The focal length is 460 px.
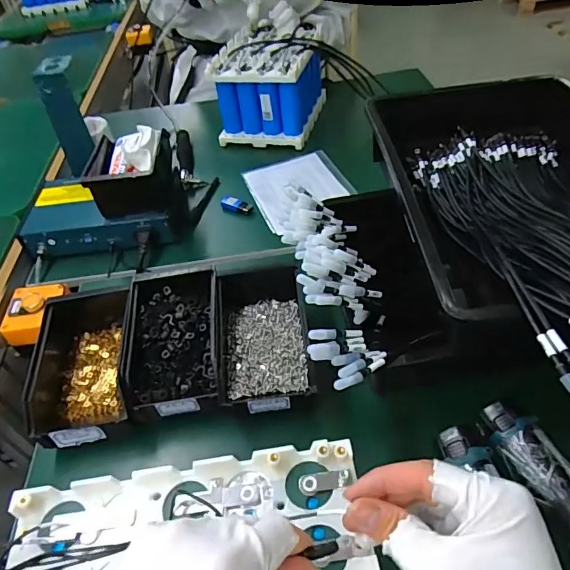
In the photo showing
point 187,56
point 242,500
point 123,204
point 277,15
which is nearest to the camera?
point 242,500

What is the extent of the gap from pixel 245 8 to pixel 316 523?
3.220 feet

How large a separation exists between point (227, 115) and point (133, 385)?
2.012 ft

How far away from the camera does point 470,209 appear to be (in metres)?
0.56

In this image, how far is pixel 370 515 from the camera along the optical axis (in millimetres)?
251

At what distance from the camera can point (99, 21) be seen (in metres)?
1.77

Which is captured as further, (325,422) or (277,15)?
(277,15)

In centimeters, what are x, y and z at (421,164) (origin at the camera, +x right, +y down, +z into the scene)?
(19.3, -17.2, 65.7)

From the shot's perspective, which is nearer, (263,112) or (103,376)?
(103,376)

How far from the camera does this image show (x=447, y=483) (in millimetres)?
246

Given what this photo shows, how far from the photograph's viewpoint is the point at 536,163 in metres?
0.62

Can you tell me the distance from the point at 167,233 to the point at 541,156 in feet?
1.83

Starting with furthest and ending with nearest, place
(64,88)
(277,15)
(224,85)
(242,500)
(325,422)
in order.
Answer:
(277,15)
(224,85)
(64,88)
(325,422)
(242,500)

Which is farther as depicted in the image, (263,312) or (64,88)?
(64,88)

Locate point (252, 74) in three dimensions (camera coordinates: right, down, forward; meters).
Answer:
(-0.059, -0.380, 0.833)

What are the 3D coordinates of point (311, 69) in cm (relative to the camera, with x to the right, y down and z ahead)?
(5.2, -42.9, 92.1)

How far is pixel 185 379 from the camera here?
524 mm

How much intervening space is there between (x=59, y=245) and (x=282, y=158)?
44.0cm

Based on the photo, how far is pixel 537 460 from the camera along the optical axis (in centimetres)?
42.2

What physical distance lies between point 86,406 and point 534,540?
467mm

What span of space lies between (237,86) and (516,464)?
76.5cm

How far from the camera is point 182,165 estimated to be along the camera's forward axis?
900 millimetres

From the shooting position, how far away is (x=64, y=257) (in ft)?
2.40
